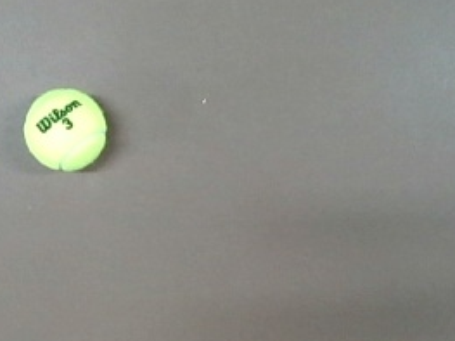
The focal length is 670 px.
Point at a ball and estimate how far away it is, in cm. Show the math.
Location: (66, 125)
Edges: (25, 129), (106, 129)
Apparent span = 106 - 25 = 81 px
Physical span ~ 6.6 cm
Distance from the camera = focal length * physical span / apparent span = 670 * 6.6 / 81 = 54.6 cm
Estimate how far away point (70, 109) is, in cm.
54.1
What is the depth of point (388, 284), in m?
0.621
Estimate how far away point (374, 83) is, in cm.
59.0
